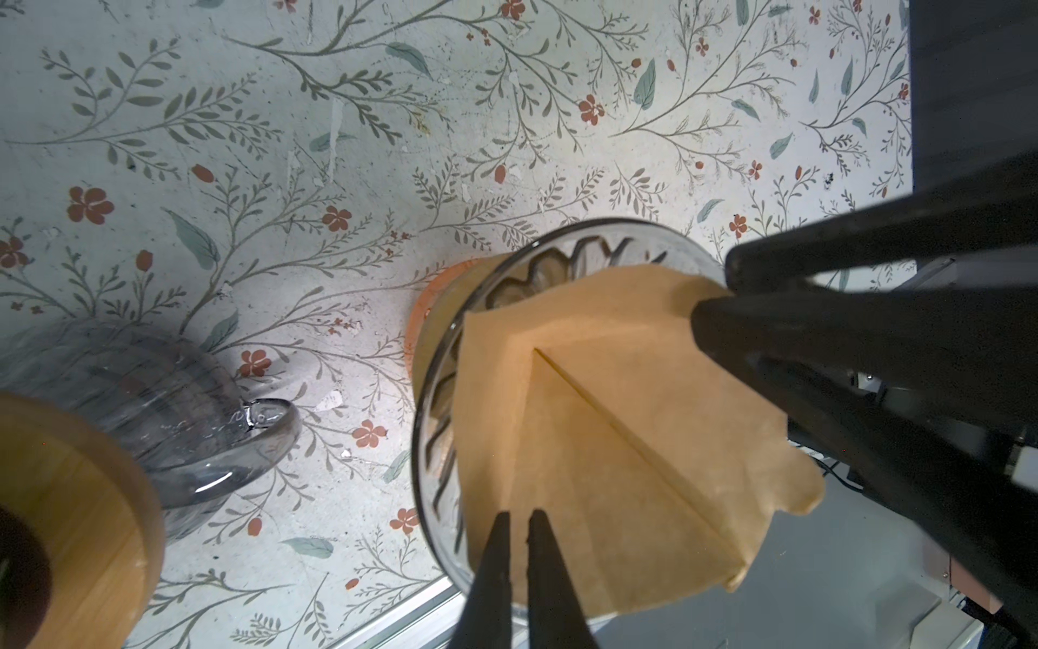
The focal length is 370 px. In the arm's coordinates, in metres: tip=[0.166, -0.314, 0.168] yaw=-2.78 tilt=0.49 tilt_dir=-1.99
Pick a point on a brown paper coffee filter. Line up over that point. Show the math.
Brown paper coffee filter: at (672, 525)
Where the gripper would land: (496, 499)
Offset right in the picture ≈ 0.050 m
Offset up in the picture ≈ -0.008 m
Picture right, in the arm's axes = (cos(yaw), sin(yaw)) = (cos(-2.78), sin(-2.78)) = (-0.935, -0.354)
Picture up, in the arm's axes = (-sin(yaw), cos(yaw)) = (0.354, -0.935)
Move = offset right × picture right + offset up × picture up = 0.050 × (-0.935, -0.354) + (-0.008) × (0.354, -0.935) = (-0.050, -0.010) m
Target = tip + move = (0.166, -0.314) + (-0.050, -0.010) = (0.116, -0.324) m
Length of the move = √((-0.050)² + (-0.010)²) = 0.051 m
Lined up before the move (within 0.02 m)? 0.051 ≥ 0.02, so no
